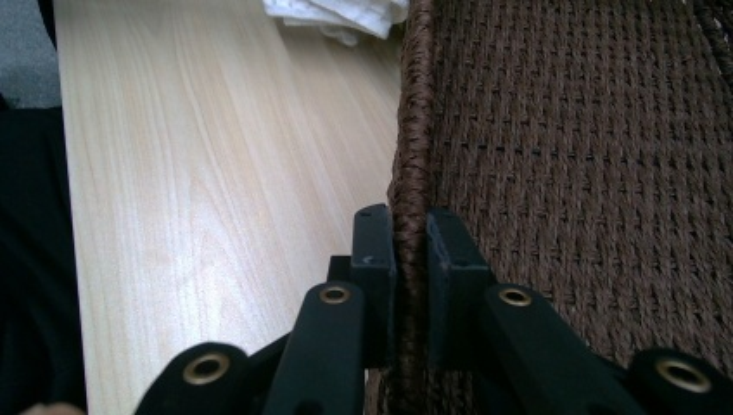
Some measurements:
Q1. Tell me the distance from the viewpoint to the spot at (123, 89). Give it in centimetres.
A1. 25.8 centimetres.

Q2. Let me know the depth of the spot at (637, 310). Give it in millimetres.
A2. 201 millimetres.

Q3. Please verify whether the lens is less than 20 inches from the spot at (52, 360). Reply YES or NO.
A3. YES.

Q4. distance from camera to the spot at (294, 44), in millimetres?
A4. 290 millimetres.

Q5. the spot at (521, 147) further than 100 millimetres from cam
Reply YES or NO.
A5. YES.

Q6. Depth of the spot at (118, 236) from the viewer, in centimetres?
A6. 20.9 centimetres.

